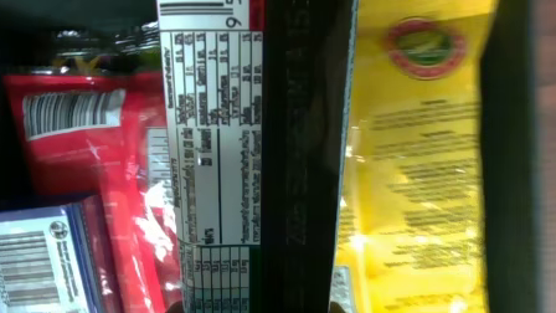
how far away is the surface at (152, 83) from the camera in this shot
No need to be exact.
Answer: roughly 15 centimeters
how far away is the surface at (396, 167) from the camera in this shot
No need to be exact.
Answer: roughly 14 centimeters
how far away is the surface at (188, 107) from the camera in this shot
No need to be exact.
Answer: roughly 7 centimeters
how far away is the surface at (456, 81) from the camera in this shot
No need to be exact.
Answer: roughly 14 centimeters
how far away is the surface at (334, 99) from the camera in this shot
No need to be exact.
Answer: roughly 7 centimeters
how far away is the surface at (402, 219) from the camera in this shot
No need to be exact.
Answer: roughly 14 centimeters
